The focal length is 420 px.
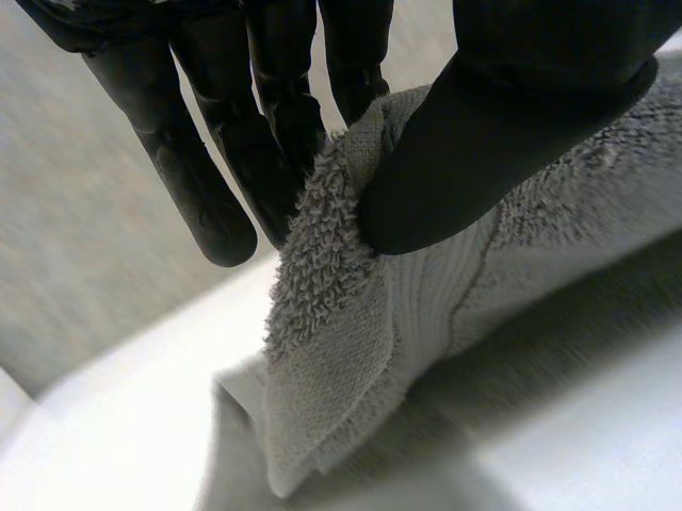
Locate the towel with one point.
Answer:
(330, 352)

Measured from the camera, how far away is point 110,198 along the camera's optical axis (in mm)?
595

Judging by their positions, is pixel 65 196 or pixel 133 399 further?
pixel 65 196

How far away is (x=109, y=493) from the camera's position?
29.2 centimetres

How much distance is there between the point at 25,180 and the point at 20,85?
0.121 meters

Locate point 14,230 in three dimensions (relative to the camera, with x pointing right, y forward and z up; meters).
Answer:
(-0.448, 0.566, 0.039)

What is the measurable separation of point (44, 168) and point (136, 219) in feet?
0.430

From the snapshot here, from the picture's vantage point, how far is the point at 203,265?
0.657 metres

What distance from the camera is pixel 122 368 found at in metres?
0.496

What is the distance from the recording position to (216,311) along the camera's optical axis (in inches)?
20.36

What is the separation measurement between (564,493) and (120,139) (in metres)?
0.635

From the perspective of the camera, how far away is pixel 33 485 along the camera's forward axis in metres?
0.353

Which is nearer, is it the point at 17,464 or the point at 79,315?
the point at 17,464

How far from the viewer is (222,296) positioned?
56.1 cm

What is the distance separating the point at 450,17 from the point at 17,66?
25.32 inches

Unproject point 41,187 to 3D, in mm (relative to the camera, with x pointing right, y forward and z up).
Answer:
(-411, 565, 97)

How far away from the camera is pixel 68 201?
0.580 metres

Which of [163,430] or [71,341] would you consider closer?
[163,430]
